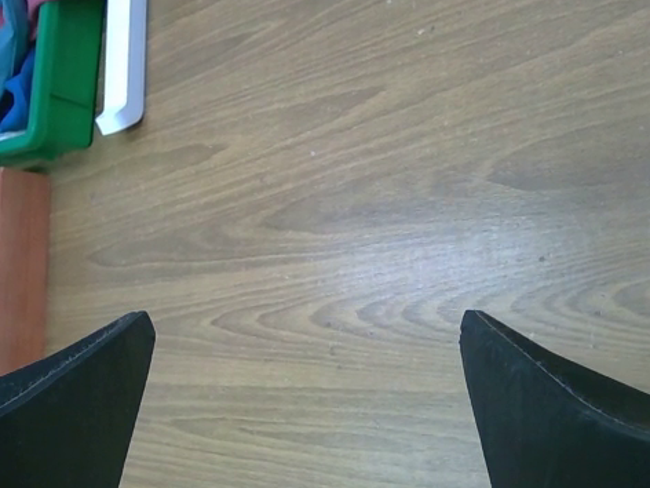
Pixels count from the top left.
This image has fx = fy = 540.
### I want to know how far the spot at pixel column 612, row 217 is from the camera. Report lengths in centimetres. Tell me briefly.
Its depth is about 24.8 centimetres.

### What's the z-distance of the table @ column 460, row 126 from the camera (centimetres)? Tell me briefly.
About 29.7 centimetres.

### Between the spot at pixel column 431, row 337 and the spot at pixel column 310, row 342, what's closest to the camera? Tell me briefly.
The spot at pixel column 431, row 337 is closer.

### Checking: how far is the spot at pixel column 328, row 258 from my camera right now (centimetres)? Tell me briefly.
I'd estimate 34.0 centimetres.

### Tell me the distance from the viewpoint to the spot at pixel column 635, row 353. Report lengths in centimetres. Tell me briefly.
The camera is 23.7 centimetres from the spot at pixel column 635, row 353.

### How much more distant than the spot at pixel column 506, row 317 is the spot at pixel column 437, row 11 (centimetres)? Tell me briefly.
Roughly 4.1 centimetres farther from the camera.

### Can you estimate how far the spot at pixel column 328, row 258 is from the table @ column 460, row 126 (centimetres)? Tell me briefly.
Just about 11.2 centimetres.

